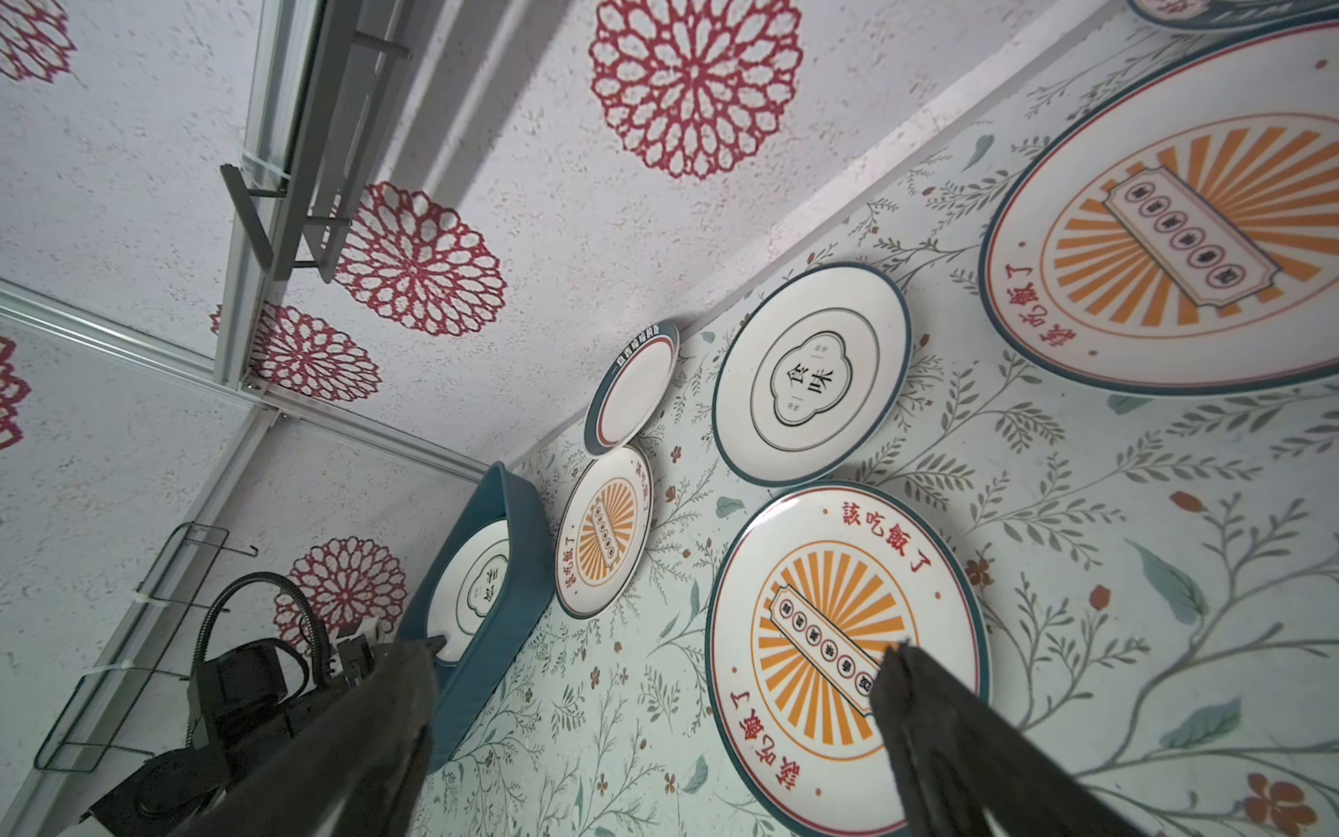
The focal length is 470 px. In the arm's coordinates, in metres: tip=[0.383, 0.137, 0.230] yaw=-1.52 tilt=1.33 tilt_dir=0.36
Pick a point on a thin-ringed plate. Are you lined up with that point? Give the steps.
Thin-ringed plate: pixel (839, 579)
Spot straight below the gripper: (1044, 756)
Gap right in the image ≈ -0.068 m
Gap up in the image ≈ 0.091 m
Image right, in the arm's axes = (cos(yaw), sin(yaw)) = (cos(-1.52), sin(-1.52)) = (0.051, -0.999)
Image up, in the arm's axes = (-sin(yaw), cos(yaw)) = (0.999, 0.051)
Move = gap right · image right + gap up · image up = -0.068 · (0.051, -0.999) + 0.091 · (0.999, 0.051) = (0.087, 0.073) m
New position = tip + move = (0.383, 0.137) + (0.087, 0.073) = (0.470, 0.210) m
Distance to move = √(0.087² + 0.073²) = 0.114 m
Lined up (within 0.02 m)? 0.114 ≥ 0.02, so no
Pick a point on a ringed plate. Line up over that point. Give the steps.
Ringed plate: pixel (1160, 271)
Spot straight below the gripper: (1044, 756)
Gap right in the image ≈ 0.137 m
Gap up in the image ≈ 0.171 m
Image right, in the arm's axes = (cos(yaw), sin(yaw)) = (cos(-1.52), sin(-1.52)) = (0.051, -0.999)
Image up, in the arm's axes = (-sin(yaw), cos(yaw)) = (0.999, 0.051)
Move = gap right · image right + gap up · image up = 0.137 · (0.051, -0.999) + 0.171 · (0.999, 0.051) = (0.178, -0.128) m
New position = tip + move = (0.383, 0.137) + (0.178, -0.128) = (0.561, 0.009) m
Distance to move = √(0.178² + (-0.128)²) = 0.219 m
Lined up before moving (within 0.02 m)? 0.219 ≥ 0.02, so no
